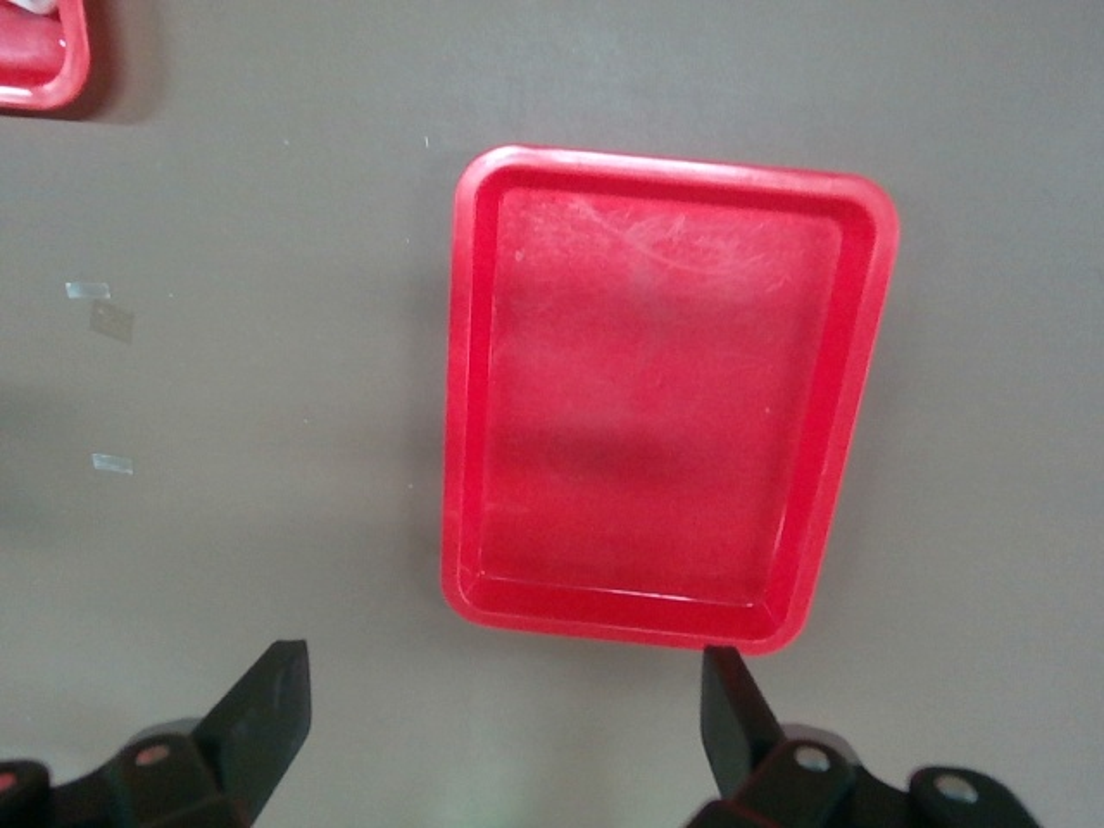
Question: Is the plain red tray at (664, 388) small enough across to fit a 200 mm opening?
Answer: no

Question: Give me the depth of the plain red tray at (664, 388). Use millimetres.
Answer: It's 457 mm away.

